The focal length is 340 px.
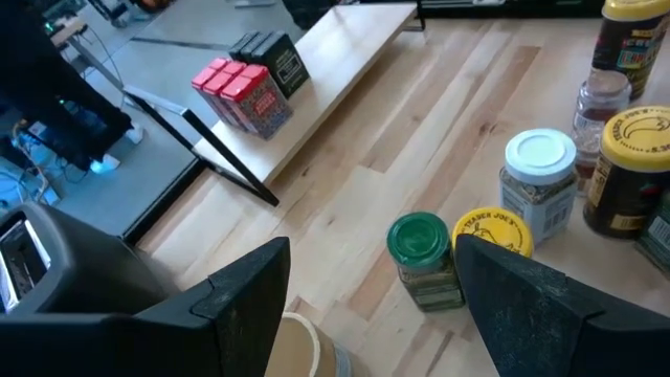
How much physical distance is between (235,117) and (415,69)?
28.7cm

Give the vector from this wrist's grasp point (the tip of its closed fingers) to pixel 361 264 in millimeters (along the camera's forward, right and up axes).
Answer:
(260, 16, -61)

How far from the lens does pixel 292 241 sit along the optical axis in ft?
1.395

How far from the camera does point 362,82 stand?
56.4cm

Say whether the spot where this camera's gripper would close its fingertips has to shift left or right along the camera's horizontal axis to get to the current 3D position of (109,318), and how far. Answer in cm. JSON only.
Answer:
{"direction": "left", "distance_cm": 3.5}

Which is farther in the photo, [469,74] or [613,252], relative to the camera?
[469,74]

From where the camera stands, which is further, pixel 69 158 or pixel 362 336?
pixel 69 158

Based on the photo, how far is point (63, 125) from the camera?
8.183ft

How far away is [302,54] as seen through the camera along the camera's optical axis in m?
0.604

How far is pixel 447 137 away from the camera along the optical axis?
42.7 cm

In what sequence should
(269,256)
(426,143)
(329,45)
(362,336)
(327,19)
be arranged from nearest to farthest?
(269,256) < (362,336) < (426,143) < (329,45) < (327,19)

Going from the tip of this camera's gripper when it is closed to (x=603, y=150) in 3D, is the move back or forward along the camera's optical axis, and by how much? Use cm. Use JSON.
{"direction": "forward", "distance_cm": 12.6}

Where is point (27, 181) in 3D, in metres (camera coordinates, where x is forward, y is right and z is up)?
(2.822, -2.609, 0.081)

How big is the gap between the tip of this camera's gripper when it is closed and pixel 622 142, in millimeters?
220

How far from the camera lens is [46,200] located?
2737 mm

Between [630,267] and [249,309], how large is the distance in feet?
1.080

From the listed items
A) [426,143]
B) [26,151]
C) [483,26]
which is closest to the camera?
[426,143]

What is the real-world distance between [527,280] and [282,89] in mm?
493

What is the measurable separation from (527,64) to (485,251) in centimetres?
45.6

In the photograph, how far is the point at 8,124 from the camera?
251.5 centimetres

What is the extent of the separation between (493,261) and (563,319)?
2.3 cm

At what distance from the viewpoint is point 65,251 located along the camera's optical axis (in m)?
0.308

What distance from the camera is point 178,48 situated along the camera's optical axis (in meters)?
3.424

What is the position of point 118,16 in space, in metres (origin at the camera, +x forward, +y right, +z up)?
(4.264, -2.783, 2.230)

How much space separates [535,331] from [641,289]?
0.925ft

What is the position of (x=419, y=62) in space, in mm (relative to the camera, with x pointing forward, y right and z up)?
(538, 130, 205)
